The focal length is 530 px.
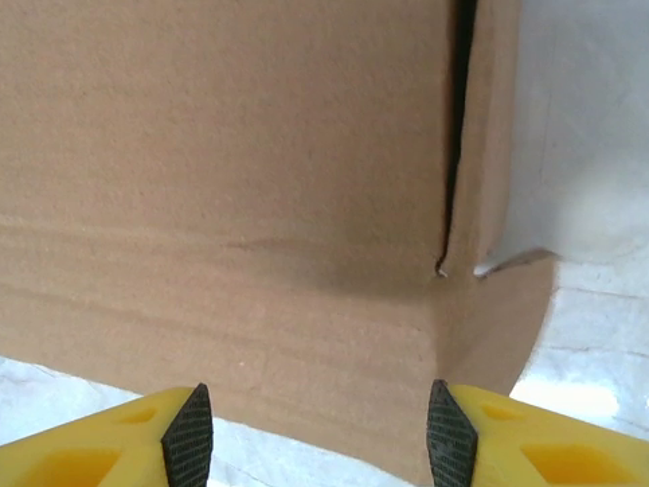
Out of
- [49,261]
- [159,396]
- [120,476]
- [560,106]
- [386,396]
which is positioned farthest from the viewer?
[49,261]

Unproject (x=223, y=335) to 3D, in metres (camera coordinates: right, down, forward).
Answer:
(-0.034, 0.031, 0.181)

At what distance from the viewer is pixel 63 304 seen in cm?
21.2

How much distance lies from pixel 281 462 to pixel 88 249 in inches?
4.15

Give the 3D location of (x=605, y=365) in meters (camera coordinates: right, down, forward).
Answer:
(0.074, 0.032, 0.142)

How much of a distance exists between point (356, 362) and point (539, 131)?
0.272ft

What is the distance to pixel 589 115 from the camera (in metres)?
0.126

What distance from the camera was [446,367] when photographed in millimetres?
149

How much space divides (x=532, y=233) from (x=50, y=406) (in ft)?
0.761

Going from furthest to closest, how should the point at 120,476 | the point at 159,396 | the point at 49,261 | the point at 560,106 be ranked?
1. the point at 49,261
2. the point at 560,106
3. the point at 159,396
4. the point at 120,476

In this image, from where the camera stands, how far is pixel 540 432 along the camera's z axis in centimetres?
7.2

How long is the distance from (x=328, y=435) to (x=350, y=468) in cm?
1.5

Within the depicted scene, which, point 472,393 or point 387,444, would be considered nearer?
point 472,393

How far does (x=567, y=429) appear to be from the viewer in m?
0.073

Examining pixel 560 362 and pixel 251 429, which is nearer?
pixel 560 362

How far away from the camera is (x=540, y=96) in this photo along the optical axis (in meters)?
0.129

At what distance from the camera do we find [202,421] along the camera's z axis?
0.089 m

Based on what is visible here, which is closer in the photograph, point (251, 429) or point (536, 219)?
point (536, 219)

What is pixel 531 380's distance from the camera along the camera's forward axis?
0.151m

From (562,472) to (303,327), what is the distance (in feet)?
0.324

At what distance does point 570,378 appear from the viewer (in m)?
0.147

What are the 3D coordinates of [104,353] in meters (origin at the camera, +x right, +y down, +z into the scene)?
(-0.091, 0.045, 0.218)

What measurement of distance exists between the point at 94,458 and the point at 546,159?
11.7 cm
